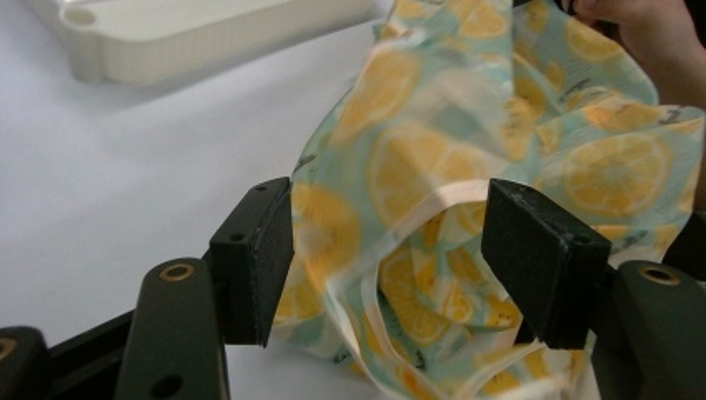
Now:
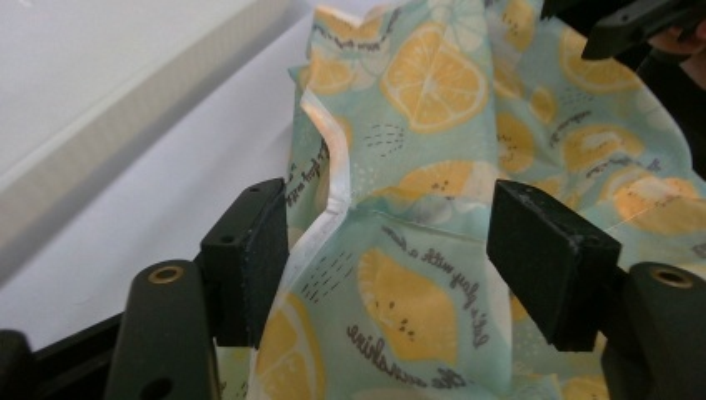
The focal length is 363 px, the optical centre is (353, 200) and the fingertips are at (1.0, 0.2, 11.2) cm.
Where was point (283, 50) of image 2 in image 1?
[359, 31]
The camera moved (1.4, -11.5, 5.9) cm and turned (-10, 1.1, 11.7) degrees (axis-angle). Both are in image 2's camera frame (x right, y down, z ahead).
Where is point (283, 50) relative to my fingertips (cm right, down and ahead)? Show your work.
Match in image 1: (359, 31)
Lens distortion: small
Without the rotation = (359, 31) rotated by (10, -1.1, -11.7) degrees = (307, -50)
Parallax in y = -50 - 50 = -100 px
Pixels from centre = -50 - 200 = -250 px
Depth = (focal length · move down - pixels from centre · move ahead) / parallax = (363 · (-11.5) - (-250) · 5.9) / (-100) = (-4174.5 - (-1475)) / (-100) = -2699.5 / (-100) = 27.0 cm
Right of the camera = (x - centre x) · depth / focal length = (283 - 353) · 27.0 / 363 = -5.2 cm
Down from the camera = (y - centre y) · depth / focal length = (50 - 200) · 27.0 / 363 = -11.2 cm
From the fingertips = (right, down, depth) - fingertips = (-5.2, -11.2, 27.0) - (1.0, 0.2, 11.2) = (-6.2, -11.4, 15.8) cm
Between the fingers? no
